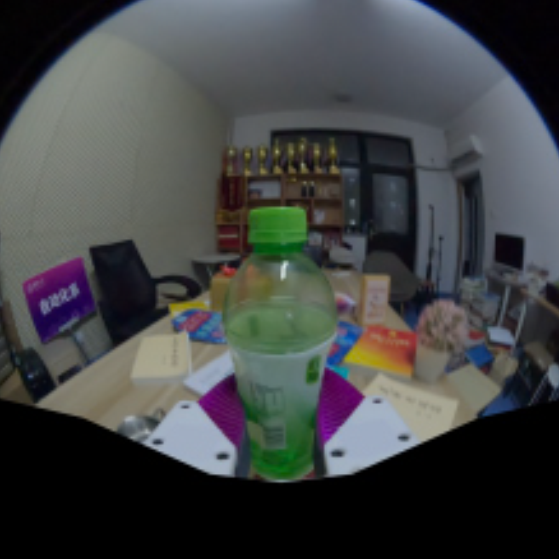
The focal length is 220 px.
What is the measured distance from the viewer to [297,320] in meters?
0.083

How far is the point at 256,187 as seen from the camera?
9.918 feet

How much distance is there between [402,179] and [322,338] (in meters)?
3.661

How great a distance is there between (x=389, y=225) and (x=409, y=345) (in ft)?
10.064

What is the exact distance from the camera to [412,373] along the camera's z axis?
1.216ft

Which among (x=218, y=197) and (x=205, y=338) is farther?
(x=218, y=197)

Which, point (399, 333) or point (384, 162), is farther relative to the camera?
point (384, 162)

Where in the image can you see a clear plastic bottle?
(282, 340)

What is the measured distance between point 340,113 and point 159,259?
3279mm

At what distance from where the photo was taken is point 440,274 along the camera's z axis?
296.1cm

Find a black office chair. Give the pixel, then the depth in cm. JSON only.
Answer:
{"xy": [123, 282], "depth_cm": 122.0}

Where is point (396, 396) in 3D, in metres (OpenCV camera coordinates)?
(0.201, 0.202, 0.304)

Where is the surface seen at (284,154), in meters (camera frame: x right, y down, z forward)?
(0.068, -1.791, 2.840)

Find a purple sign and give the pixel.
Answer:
[57, 299]

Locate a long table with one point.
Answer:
(103, 394)

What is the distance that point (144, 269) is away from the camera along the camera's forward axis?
4.631 ft

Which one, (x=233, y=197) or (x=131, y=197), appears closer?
(x=131, y=197)

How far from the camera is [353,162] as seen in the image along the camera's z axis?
289.5 cm

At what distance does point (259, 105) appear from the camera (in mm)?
2553

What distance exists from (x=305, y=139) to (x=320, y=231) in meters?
1.380

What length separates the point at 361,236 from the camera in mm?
3086
